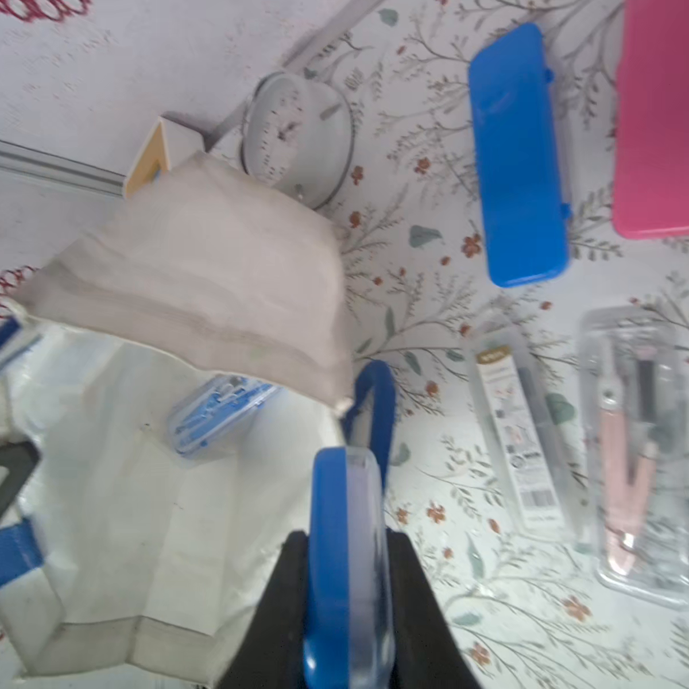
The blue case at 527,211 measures 5.2 centimetres across.
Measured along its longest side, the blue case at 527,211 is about 16.5 centimetres.
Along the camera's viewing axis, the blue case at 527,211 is 25.5 centimetres out.
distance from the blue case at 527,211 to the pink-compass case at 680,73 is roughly 9.3 centimetres
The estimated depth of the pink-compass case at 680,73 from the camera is 20.2 centimetres.
